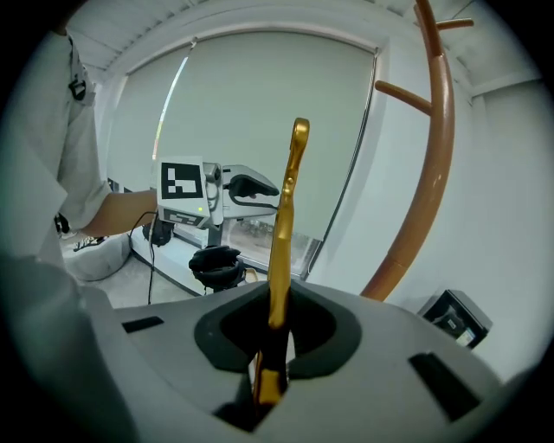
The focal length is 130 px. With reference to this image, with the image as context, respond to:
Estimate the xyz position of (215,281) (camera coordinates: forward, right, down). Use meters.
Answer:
(0.805, -0.458, 0.450)

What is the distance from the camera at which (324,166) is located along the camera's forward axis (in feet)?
2.665

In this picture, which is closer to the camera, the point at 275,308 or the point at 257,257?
the point at 275,308

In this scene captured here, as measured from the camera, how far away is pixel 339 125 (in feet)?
2.375

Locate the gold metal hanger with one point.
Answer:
(283,226)

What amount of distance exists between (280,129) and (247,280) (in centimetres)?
120.7

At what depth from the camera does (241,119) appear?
777 millimetres

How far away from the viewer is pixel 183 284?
95.3 cm

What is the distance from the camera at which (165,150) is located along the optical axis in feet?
2.928

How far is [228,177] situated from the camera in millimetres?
210

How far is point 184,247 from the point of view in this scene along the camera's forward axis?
45.48 inches

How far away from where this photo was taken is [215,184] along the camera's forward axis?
19.1 cm

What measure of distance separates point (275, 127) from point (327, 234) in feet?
2.762

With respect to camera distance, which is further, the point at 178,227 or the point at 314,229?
the point at 178,227

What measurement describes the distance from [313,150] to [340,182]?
27.5cm

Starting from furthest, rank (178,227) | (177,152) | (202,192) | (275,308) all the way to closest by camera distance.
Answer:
(178,227)
(177,152)
(202,192)
(275,308)

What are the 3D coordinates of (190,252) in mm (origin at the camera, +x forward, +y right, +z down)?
(1135, -897, 348)

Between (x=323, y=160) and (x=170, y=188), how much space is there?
0.861m
